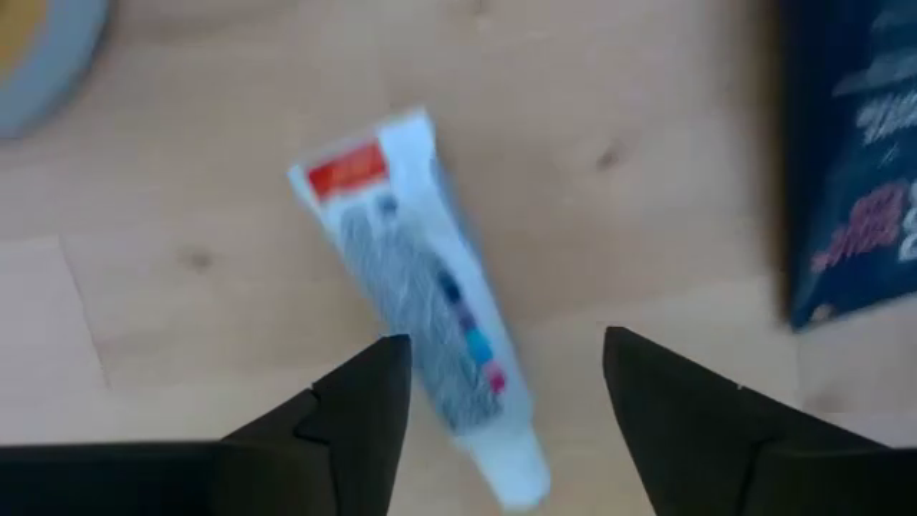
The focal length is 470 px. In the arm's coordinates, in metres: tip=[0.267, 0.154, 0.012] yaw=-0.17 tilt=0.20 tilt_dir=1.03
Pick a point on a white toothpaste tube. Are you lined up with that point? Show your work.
White toothpaste tube: pixel (423, 310)
Where the gripper would land: (501, 335)
Offset right in the image ≈ -0.019 m
Offset up in the image ≈ 0.007 m
Image right, in the arm's axes = (cos(yaw), sin(yaw)) = (cos(-0.17), sin(-0.17)) = (0.986, -0.169)
Image up, in the arm's axes = (-sin(yaw), cos(yaw)) = (0.169, 0.986)
Move = offset right × image right + offset up × image up = -0.019 × (0.986, -0.169) + 0.007 × (0.169, 0.986) = (-0.018, 0.010) m
New position = tip + move = (0.267, 0.154) + (-0.018, 0.010) = (0.249, 0.164) m
Distance to move = √((-0.018)² + 0.010²) = 0.021 m
Lined up (within 0.02 m)? 0.021 ≥ 0.02, so no
